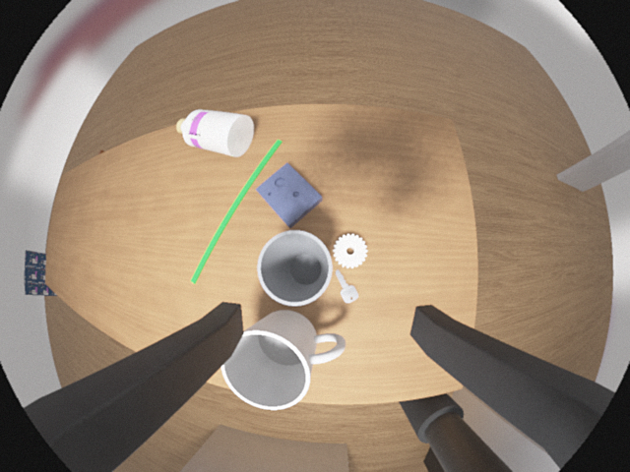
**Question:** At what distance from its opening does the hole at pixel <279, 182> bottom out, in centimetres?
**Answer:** 0.6

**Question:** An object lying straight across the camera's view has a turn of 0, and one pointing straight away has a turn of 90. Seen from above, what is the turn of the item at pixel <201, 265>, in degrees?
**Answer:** 60

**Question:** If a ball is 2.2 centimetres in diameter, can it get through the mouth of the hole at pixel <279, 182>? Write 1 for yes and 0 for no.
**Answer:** 0

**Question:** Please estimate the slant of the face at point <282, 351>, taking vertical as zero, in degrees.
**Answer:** 90

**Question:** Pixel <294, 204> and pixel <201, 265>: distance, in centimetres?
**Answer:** 17.3

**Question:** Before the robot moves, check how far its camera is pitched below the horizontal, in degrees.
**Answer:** 79

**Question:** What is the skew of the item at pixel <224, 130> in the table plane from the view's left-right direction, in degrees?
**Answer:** 23

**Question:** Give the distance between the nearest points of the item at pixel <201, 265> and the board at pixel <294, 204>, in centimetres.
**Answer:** 1.8

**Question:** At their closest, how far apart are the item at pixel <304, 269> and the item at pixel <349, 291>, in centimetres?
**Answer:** 1.6

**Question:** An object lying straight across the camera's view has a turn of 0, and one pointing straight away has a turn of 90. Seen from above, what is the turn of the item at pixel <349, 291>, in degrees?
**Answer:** 63

